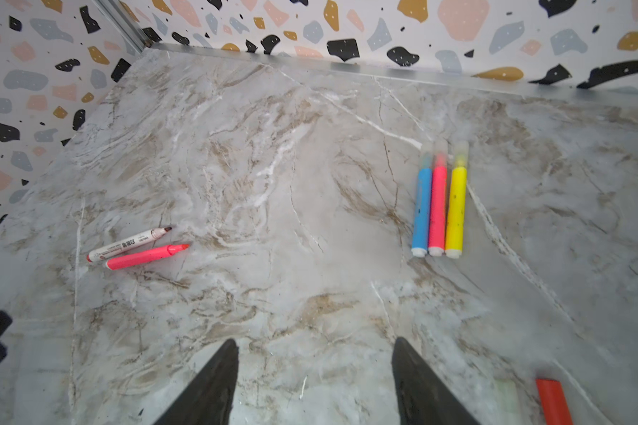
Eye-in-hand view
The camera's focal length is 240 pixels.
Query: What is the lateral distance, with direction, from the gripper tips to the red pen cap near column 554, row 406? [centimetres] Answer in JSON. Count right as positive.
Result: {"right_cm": 18}
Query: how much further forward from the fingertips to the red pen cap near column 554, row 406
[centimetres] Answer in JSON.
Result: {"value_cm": 4}
